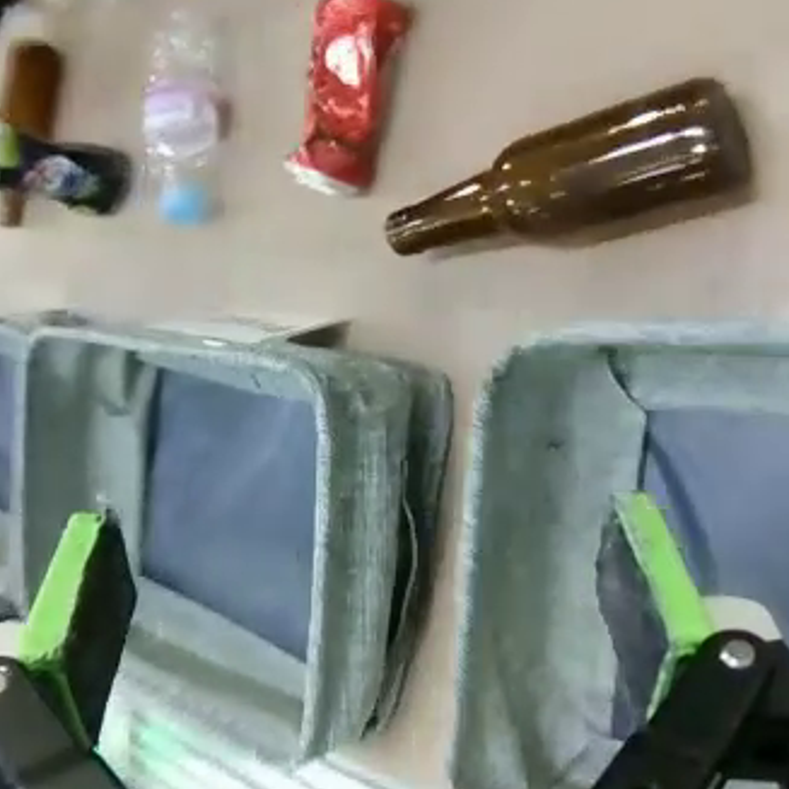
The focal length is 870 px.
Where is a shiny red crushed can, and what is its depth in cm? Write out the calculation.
Location: (351, 88)
Endpoints: (306, 80), (389, 99)
Span in pixels = √((389 − 306)² + (99 − 80)²) = 85 px
Real span ≈ 5.2 cm
Distance = focal length × real span ÷ span in pixels = 870 × 5.2 ÷ 85 = 53.2 cm
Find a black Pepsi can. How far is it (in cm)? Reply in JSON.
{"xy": [61, 170], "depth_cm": 69.5}
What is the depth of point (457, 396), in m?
0.469
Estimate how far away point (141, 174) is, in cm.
71.8
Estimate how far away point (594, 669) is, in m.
0.380
